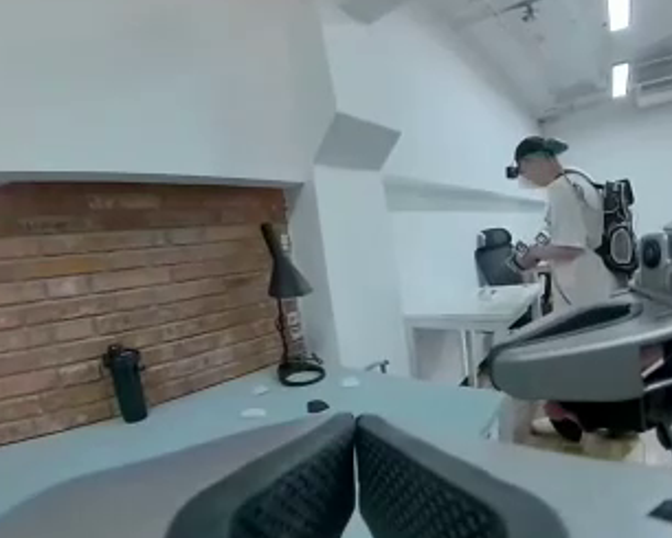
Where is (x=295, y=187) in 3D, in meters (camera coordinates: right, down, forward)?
(-0.157, -0.311, 1.238)

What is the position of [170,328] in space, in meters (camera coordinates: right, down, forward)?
(-0.507, 0.186, 0.959)

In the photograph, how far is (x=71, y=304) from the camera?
0.764m

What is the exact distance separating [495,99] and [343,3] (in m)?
2.713

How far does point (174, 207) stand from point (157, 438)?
668 mm

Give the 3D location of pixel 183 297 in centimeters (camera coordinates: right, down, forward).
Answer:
(-47.9, 9.3, 99.6)

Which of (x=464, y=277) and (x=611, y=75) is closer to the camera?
(x=464, y=277)

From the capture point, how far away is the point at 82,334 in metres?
0.779

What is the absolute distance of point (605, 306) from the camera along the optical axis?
16.7 cm

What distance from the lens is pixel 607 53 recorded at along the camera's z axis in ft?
8.844

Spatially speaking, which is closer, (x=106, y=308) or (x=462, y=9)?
(x=106, y=308)

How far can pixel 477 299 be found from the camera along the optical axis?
190.6cm

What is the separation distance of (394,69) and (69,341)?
1990 millimetres

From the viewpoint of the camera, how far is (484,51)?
111.23 inches

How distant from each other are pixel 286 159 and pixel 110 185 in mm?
582

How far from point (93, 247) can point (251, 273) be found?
0.527 metres

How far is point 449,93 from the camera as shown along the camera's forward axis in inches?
87.95

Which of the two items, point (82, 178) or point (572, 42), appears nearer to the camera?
point (82, 178)

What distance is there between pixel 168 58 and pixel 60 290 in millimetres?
729

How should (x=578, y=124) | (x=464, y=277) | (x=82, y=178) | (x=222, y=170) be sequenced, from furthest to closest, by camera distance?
(x=578, y=124) > (x=464, y=277) > (x=222, y=170) > (x=82, y=178)

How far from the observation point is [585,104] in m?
3.709

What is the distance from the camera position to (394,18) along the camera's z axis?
1824 millimetres

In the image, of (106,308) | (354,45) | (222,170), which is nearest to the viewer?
(106,308)
